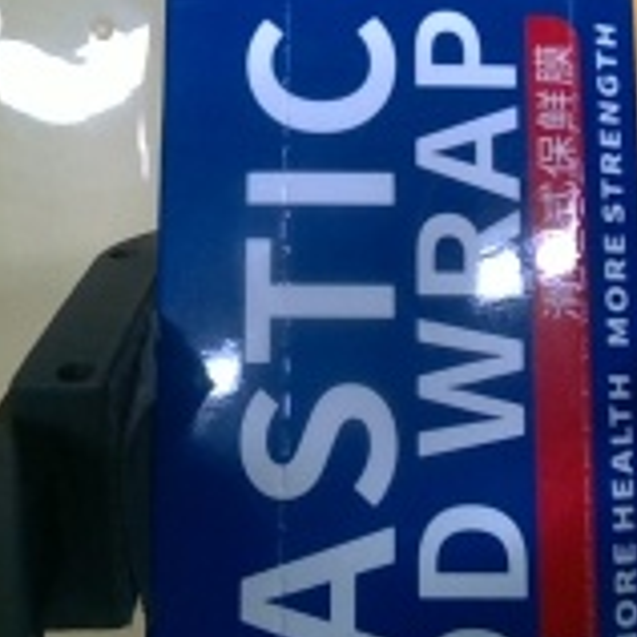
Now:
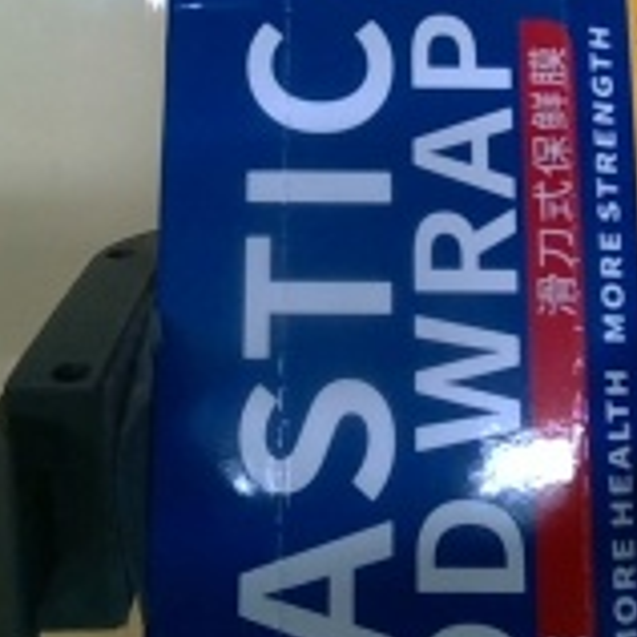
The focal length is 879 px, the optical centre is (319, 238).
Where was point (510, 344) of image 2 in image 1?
moved
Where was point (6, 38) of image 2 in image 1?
[32, 155]
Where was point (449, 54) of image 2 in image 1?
moved
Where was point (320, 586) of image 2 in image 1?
moved
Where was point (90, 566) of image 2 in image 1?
on the gripper
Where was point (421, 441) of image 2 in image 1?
moved
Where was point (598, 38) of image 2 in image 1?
moved
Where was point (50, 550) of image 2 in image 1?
on the gripper
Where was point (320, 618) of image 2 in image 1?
moved
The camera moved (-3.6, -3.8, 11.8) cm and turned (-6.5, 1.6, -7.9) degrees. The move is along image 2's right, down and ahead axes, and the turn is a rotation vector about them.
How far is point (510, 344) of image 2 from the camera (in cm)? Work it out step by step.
Same point in image 1: it moved, so can't triangulate
Estimated depth ≈ 8.5 cm
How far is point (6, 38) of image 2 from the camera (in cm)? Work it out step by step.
Same point in image 1: (32, 155)
Lens distortion: small
Without the rotation = (32, 155) rotated by (6.5, -1.6, 7.9) degrees = (20, 10)
Disparity in y = 10 − 38 = -28 px
Pixels from centre = 10 − 238 = -228 px
Depth = (focal length × move down − pixels from centre × move ahead) / disparity = (879 × (-3.8) − (-228) × 11.8) / (-28) = (-3340.2 − (-2690.4)) / (-28) = -649.8 / (-28) = 23.2 cm
